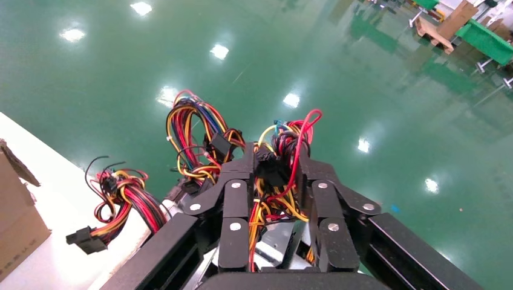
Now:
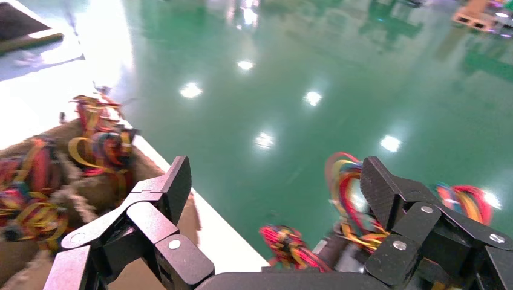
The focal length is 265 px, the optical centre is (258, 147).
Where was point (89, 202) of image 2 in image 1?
out of view
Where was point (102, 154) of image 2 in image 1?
out of view
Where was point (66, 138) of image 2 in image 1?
out of view
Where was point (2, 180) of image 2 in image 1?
out of view
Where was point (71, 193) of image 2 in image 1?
out of view
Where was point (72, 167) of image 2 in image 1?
out of view
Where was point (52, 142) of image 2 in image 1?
out of view
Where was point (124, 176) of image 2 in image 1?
out of view
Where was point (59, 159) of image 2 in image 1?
out of view
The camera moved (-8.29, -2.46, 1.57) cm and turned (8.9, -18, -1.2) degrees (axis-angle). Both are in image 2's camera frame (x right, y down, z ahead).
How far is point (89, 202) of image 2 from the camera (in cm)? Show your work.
In image 1: out of view, so can't triangulate
Depth ≈ 40.4 cm
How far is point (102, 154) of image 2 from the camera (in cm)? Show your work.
In image 1: out of view, so can't triangulate
Depth ≈ 36.8 cm
